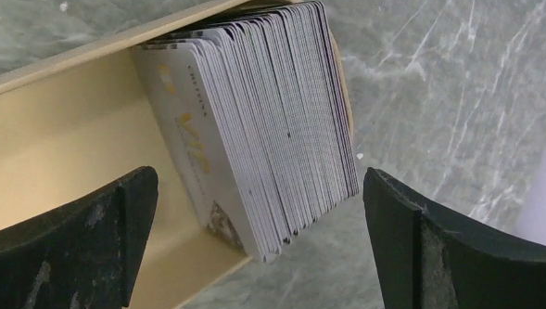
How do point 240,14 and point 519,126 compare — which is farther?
point 519,126

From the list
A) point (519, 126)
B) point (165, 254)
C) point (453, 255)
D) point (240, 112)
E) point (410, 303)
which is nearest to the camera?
point (453, 255)

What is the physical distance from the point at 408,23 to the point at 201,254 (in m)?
0.196

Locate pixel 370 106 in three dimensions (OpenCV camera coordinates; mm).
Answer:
(63, -31, 259)

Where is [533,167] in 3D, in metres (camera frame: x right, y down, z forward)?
(0.276, 0.013, 0.425)

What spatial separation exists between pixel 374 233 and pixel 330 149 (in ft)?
0.140

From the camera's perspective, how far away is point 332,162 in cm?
16.8

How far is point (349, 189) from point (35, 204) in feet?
0.417

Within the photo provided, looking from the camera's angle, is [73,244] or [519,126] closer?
[73,244]

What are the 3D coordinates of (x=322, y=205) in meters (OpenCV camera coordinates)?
(0.020, 0.021, 0.170)

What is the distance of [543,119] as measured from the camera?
414mm

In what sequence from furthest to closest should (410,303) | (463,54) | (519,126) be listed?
(519,126) → (463,54) → (410,303)

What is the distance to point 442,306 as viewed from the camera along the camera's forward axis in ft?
0.272

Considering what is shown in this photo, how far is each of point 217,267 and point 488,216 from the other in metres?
0.317

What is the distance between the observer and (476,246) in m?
0.073

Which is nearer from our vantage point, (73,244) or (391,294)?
(73,244)

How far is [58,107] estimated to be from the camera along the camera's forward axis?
15.3 centimetres

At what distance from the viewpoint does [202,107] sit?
0.136 m

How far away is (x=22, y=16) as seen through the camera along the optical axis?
14.3 centimetres

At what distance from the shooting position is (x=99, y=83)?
0.160 metres

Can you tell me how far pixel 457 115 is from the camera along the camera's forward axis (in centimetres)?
32.0

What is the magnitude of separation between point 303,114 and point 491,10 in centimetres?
25.2

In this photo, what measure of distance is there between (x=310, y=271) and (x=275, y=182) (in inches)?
5.06
